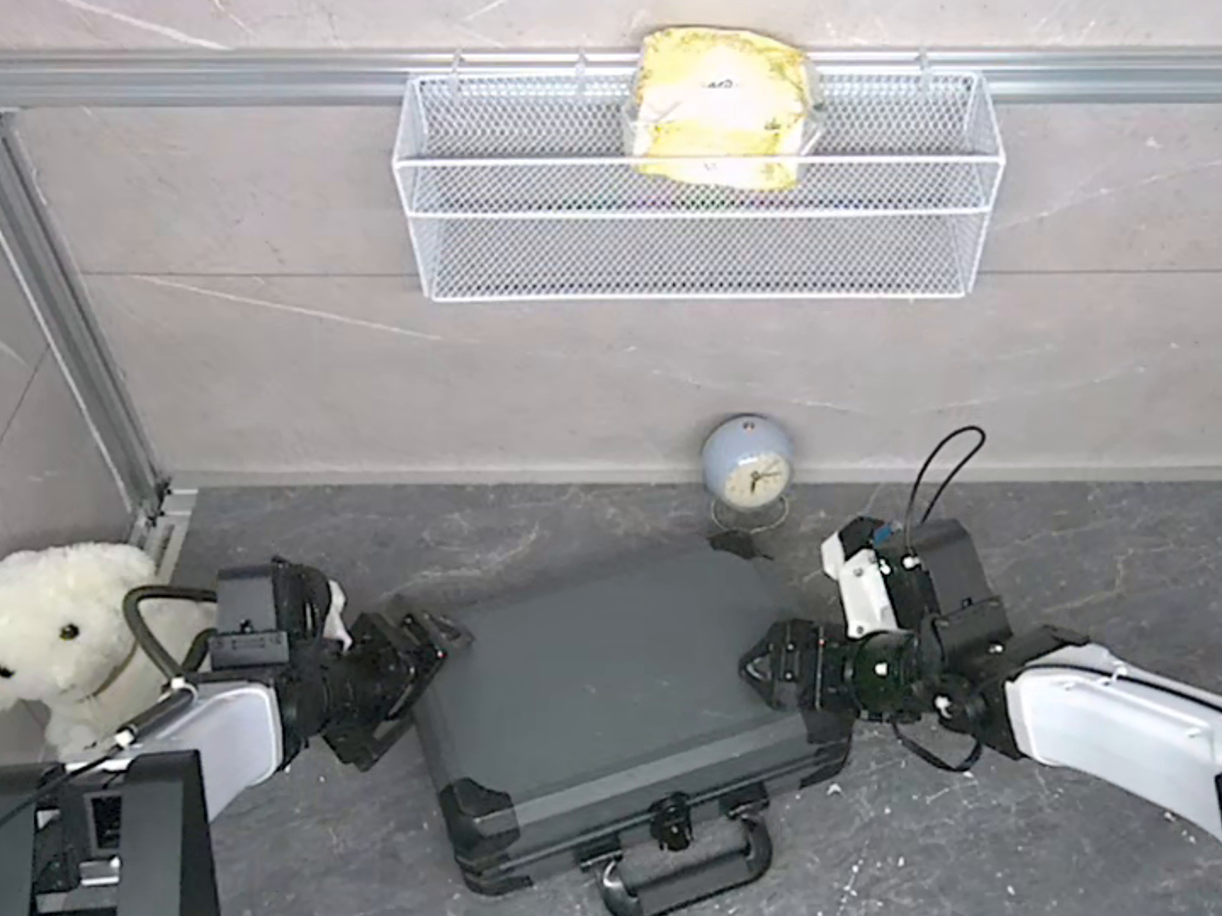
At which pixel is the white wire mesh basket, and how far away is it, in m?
(495, 196), 0.906 m
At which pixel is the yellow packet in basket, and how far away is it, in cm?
(718, 109), 87.7 cm
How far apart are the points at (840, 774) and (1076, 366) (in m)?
0.468
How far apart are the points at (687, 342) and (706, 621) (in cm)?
29.6
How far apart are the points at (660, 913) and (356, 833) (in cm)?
25.4
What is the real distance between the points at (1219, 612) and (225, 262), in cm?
94.1
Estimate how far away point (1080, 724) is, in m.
0.662
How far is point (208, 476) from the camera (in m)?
1.263
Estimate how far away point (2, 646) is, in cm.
88.8
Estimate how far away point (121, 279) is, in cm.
109.5
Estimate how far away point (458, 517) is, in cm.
120.8
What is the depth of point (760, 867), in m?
0.957
